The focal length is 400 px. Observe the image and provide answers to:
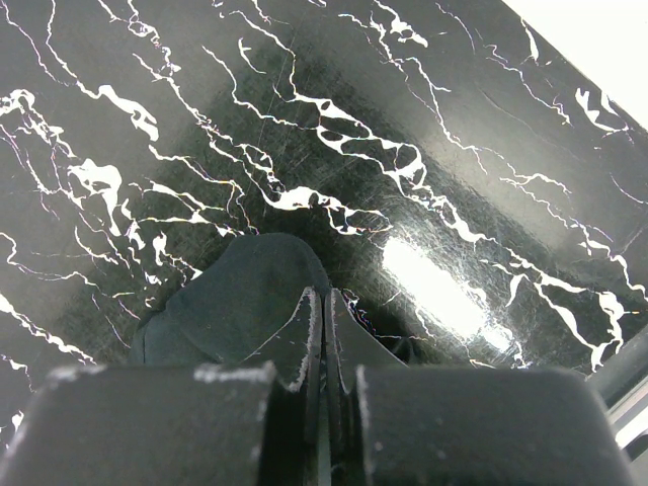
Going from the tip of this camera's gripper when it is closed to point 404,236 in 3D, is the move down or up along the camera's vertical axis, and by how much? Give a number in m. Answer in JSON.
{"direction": "up", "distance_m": 0.027}

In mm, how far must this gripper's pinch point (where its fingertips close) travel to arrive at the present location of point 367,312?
132

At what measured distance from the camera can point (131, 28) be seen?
10.38 inches

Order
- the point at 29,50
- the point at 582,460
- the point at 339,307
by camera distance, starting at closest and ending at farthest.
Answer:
the point at 582,460 < the point at 339,307 < the point at 29,50

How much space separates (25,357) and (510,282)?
36.3 centimetres

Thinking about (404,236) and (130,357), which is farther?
(130,357)

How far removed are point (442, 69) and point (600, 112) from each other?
102mm

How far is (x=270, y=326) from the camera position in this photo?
0.280m

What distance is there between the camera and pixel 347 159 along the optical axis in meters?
0.263

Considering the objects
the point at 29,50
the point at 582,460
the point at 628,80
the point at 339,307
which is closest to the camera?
the point at 582,460

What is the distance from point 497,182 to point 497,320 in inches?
3.65

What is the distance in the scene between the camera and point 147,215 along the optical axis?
0.918ft

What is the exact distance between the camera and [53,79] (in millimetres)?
273

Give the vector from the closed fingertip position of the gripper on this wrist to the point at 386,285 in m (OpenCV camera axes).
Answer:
(0.042, 0.006, 0.123)

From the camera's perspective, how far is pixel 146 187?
277 millimetres

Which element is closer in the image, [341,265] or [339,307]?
[339,307]

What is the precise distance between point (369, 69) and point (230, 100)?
94 mm

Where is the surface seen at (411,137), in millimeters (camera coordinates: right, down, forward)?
(54, -72, 258)

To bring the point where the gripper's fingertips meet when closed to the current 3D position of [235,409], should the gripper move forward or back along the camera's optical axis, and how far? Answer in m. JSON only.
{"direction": "back", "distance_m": 0.110}

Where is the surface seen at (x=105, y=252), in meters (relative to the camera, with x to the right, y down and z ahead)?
(-0.161, 0.004, 0.286)

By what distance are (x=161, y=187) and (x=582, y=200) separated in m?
0.282

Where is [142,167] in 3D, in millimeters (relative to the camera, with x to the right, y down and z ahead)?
(-130, -56, 276)

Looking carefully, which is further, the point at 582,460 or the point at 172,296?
the point at 172,296

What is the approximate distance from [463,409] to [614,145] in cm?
28.5

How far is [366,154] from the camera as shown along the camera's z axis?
0.262 meters

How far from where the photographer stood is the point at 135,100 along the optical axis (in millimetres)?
270

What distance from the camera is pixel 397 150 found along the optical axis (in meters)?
0.260
